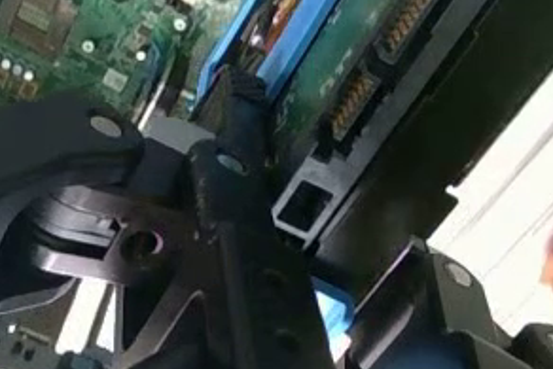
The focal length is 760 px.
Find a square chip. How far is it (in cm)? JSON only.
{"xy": [36, 14], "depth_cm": 43.9}
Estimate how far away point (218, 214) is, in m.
0.103
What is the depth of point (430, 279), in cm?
12.1
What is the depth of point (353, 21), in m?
0.135
